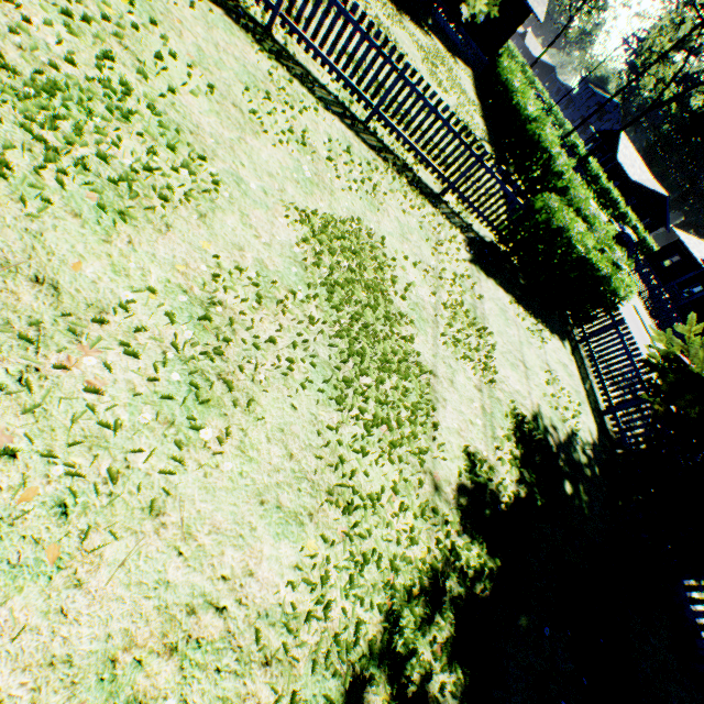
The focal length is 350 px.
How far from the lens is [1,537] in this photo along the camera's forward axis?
1902mm

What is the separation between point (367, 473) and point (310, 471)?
65 cm

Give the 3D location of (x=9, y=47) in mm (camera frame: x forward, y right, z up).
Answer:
(3254, -3167, 2812)

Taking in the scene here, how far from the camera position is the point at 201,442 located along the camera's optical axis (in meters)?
2.75

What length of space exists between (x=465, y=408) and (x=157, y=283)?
14.2 ft

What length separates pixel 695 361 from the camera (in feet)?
21.8

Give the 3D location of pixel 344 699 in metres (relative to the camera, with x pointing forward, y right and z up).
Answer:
(2.57, -0.05, -2.53)

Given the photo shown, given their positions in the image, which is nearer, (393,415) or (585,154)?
(393,415)

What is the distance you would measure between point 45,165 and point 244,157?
7.69 ft

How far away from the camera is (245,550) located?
2604 millimetres

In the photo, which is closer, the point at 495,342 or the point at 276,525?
the point at 276,525

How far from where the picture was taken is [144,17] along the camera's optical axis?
186 inches

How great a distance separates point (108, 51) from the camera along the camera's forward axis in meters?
3.95

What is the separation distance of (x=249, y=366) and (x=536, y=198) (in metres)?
8.64

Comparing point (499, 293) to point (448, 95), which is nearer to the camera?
point (499, 293)

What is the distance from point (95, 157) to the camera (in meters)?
3.29

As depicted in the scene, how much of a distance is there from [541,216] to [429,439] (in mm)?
6874

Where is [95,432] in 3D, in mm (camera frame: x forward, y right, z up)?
(2359, -1722, -542)

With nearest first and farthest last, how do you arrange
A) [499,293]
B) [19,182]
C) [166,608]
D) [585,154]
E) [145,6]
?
1. [166,608]
2. [19,182]
3. [145,6]
4. [499,293]
5. [585,154]

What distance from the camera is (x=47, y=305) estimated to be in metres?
2.52

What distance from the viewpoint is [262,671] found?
234cm

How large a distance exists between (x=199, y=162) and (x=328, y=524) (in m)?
4.19

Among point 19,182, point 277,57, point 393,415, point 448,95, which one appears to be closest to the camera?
point 19,182
